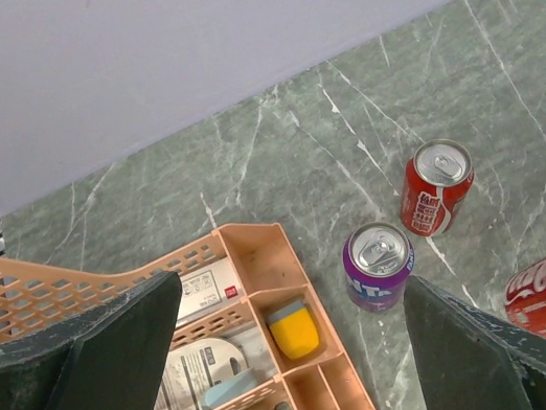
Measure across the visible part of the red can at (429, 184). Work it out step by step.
Physical span: about 6.1 cm
Opposite edges: (406, 173), (462, 201)
Span in the image = sqrt((462 - 406)^2 + (201 - 173)^2) = 63 px
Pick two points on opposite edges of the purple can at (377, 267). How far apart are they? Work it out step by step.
Physical span: about 6.0 cm
Opposite edges: (344, 267), (412, 267)
Span in the image = 412 - 344 = 68 px
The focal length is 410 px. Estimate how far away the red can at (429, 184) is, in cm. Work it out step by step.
Distance = focal length * physical span / span in the image = 410 * 6.1 / 63 = 39.7 cm
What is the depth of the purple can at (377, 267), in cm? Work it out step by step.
Distance = focal length * physical span / span in the image = 410 * 6.0 / 68 = 36.2 cm
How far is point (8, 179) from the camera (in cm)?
54.5
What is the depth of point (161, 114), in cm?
57.2
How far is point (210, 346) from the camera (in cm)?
43.3
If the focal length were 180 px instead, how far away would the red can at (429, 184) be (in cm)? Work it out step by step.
Distance = focal length * physical span / span in the image = 180 * 6.1 / 63 = 17.4 cm
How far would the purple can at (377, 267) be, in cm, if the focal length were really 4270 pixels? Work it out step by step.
Distance = focal length * physical span / span in the image = 4270 * 6.0 / 68 = 376.8 cm
